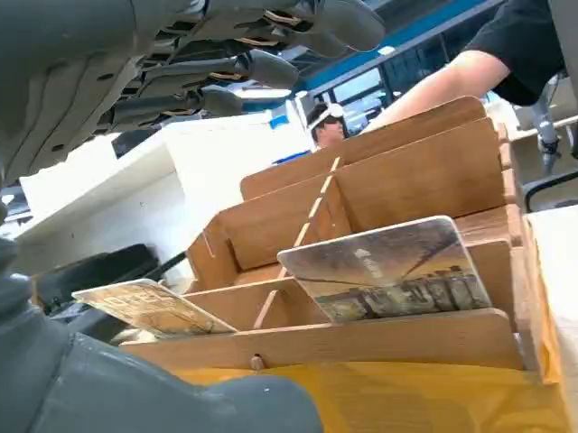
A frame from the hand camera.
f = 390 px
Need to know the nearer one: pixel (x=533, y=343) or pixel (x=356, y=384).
Pixel (x=533, y=343).

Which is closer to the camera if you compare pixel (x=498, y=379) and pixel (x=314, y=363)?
Pixel (x=498, y=379).

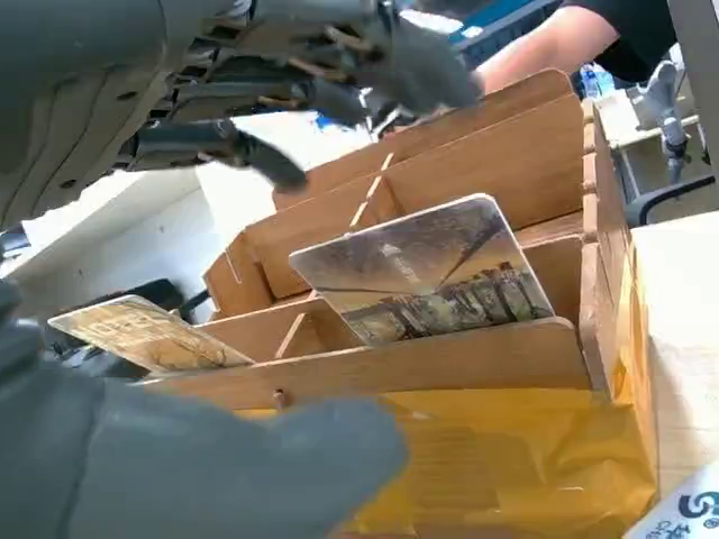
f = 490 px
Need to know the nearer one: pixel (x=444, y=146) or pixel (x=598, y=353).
Pixel (x=598, y=353).

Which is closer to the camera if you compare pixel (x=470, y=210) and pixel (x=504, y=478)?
Pixel (x=470, y=210).

